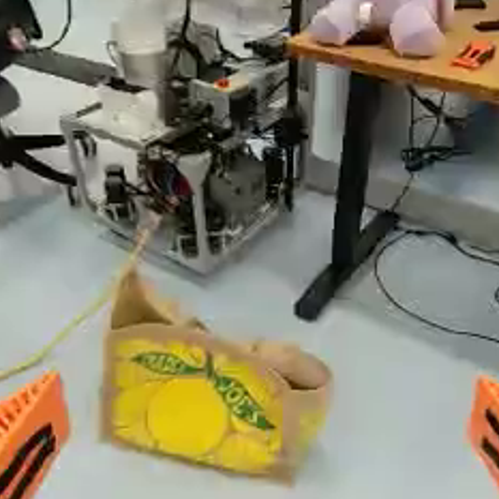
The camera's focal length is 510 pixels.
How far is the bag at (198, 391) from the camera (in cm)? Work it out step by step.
True size ≈ 42.6 cm
Endpoints: (105, 348), (309, 443)
Size in pixels = √((309 − 105)² + (443 − 348)²) = 225 px
Depth = focal length × true size / size in pixels = 510 × 42.6 / 225 = 96.6 cm
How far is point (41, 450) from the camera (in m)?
0.162
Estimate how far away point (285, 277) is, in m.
1.527
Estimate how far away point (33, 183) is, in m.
1.910
